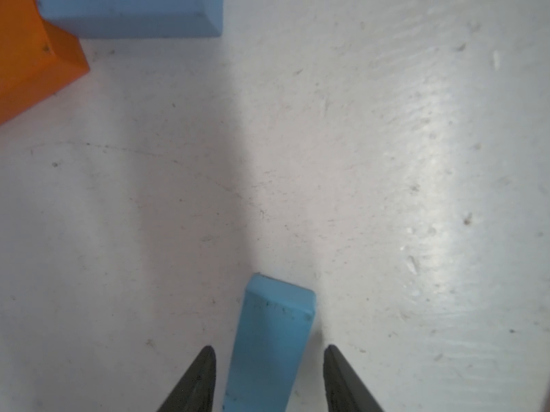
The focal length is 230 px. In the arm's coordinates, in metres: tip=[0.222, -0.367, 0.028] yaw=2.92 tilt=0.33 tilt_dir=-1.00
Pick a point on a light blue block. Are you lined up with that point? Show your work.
Light blue block: at (274, 321)
Spot straight below the gripper: (258, 349)
Error right in the image ≈ 0.007 m
Error up in the image ≈ 0.016 m
Image right, in the arm's axes = (cos(yaw), sin(yaw)) = (cos(2.92), sin(2.92)) = (-0.976, 0.220)
Image up, in the arm's axes = (-sin(yaw), cos(yaw)) = (-0.220, -0.976)
Move = error right * image right + error up * image up = 0.007 * (-0.976, 0.220) + 0.016 * (-0.220, -0.976) = (-0.010, -0.014) m
Target = tip + move = (0.222, -0.367) + (-0.010, -0.014) = (0.212, -0.381) m
Length of the move = sqrt((-0.010)^2 + (-0.014)^2) = 0.017 m
Lined up (within 0.02 m)? 0.017 < 0.02, so yes
